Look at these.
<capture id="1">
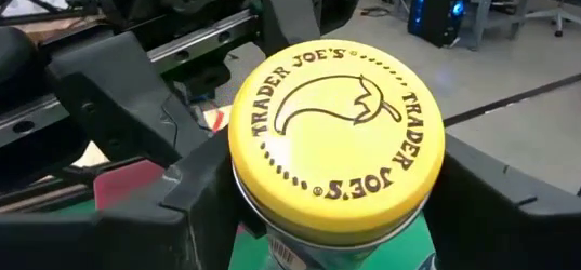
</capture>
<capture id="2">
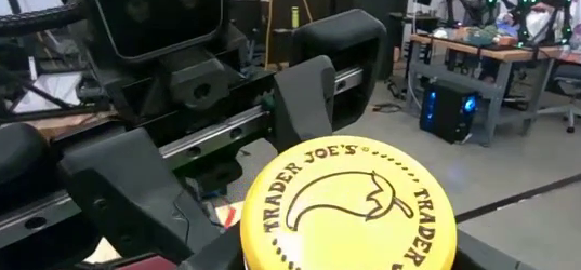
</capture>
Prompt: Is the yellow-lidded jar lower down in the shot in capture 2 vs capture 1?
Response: Yes.

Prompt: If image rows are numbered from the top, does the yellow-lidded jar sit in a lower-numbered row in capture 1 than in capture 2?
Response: Yes.

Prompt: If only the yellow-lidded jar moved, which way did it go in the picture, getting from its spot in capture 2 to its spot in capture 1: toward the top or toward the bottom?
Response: Toward the top.

